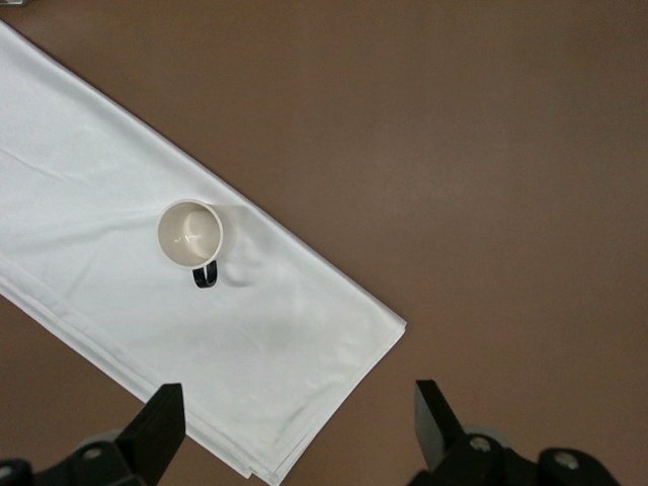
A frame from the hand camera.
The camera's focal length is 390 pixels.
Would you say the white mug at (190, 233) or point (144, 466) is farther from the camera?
The white mug at (190, 233).
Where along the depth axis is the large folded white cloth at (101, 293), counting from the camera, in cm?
50.4 cm.
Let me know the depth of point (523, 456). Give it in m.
0.470 m.
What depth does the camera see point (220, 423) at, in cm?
51.2 cm.
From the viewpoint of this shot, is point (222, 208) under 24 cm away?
No.
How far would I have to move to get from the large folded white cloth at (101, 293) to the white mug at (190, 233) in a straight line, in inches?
5.8 in.
